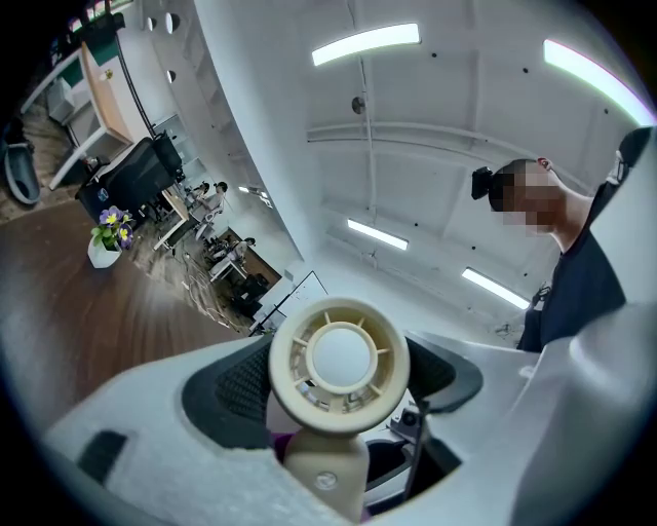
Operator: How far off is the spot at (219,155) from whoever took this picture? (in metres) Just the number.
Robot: 4.49
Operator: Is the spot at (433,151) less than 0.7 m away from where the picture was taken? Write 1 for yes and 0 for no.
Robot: 0
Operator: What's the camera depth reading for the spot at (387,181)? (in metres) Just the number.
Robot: 2.52
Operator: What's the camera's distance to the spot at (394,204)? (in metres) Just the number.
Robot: 2.75
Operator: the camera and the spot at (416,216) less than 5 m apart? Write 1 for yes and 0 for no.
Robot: 1
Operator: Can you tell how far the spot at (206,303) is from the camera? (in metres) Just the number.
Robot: 2.17
